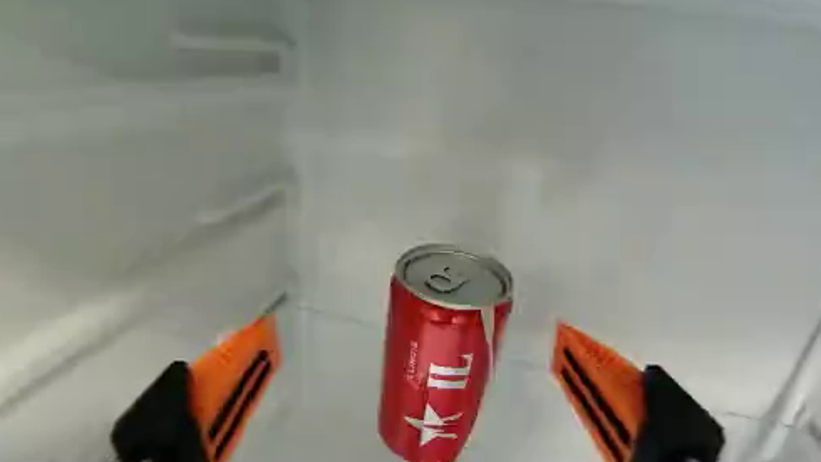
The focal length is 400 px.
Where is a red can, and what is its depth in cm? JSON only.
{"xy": [449, 295], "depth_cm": 16.9}
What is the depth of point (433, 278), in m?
0.178
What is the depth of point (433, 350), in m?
0.172
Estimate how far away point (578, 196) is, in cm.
25.4
